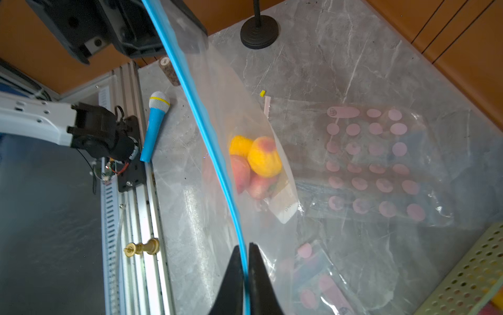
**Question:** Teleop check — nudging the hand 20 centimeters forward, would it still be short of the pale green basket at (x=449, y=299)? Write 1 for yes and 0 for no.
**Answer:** 0

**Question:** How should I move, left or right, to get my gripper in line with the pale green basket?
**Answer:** Right.

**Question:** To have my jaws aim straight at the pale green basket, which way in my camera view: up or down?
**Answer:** Down.

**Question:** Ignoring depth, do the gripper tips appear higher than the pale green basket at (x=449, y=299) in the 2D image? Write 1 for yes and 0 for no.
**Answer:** 1.

